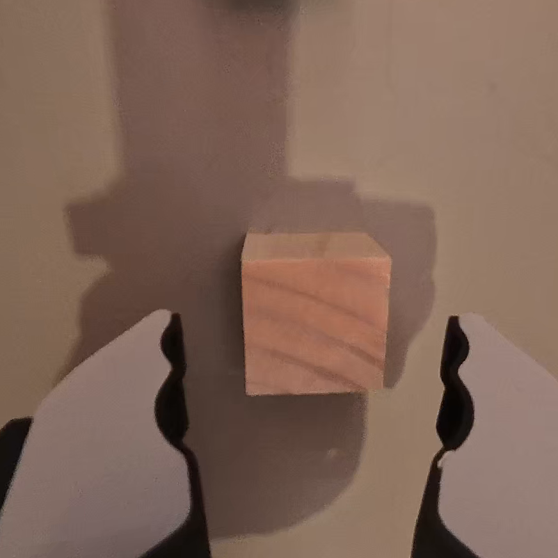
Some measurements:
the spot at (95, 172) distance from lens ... 16.6 cm
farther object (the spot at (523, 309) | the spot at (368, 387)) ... the spot at (523, 309)
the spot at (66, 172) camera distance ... 16.6 cm
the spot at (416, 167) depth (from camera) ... 16.6 cm
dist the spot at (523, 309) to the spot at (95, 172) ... 14.8 cm
